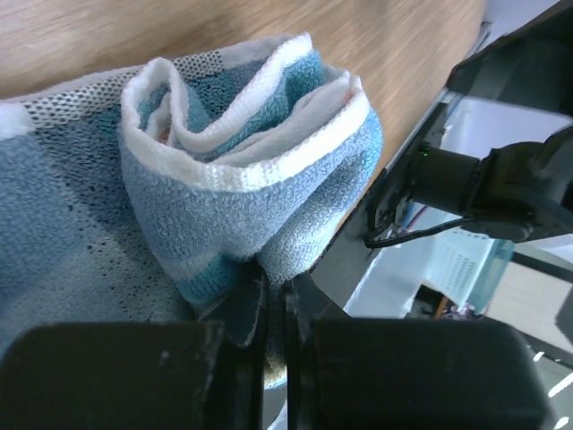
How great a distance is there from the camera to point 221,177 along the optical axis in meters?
0.086

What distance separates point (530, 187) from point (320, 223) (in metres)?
0.276

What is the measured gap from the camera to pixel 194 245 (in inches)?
3.77

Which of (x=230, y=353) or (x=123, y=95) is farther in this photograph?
(x=123, y=95)

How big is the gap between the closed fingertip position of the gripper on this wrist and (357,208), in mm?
173

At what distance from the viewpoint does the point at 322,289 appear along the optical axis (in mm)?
302

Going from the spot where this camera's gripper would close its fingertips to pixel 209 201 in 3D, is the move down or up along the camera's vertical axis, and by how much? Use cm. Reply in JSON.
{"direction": "up", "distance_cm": 2.2}

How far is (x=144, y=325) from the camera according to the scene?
0.110ft

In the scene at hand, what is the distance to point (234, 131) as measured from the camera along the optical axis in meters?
0.099

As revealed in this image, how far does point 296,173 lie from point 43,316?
0.082m

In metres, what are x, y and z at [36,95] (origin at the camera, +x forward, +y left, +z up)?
(0.083, 0.060, 0.029)

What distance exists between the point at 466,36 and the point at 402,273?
1.213ft

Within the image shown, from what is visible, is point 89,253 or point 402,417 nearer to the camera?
point 402,417

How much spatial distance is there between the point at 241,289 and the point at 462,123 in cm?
62.9

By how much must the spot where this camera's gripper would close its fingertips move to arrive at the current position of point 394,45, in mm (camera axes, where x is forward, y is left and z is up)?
(114, -84, 148)

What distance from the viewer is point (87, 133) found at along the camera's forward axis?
0.092 m

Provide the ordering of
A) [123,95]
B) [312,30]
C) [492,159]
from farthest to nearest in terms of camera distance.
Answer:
[492,159] → [312,30] → [123,95]

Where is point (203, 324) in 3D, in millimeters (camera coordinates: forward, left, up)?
(36, 9, -11)

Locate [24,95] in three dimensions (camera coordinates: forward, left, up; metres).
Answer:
(0.084, 0.063, 0.029)

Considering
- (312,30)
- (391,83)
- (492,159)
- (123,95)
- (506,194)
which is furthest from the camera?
(492,159)

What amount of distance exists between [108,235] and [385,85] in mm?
241

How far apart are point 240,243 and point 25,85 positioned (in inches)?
2.57

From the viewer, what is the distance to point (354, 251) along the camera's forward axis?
1.106 feet

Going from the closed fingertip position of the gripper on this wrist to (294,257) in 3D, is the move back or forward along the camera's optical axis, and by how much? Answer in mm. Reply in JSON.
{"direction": "back", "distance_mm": 39}

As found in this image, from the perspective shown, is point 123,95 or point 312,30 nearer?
point 123,95

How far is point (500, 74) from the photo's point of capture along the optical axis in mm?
186

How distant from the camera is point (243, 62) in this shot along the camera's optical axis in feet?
0.376
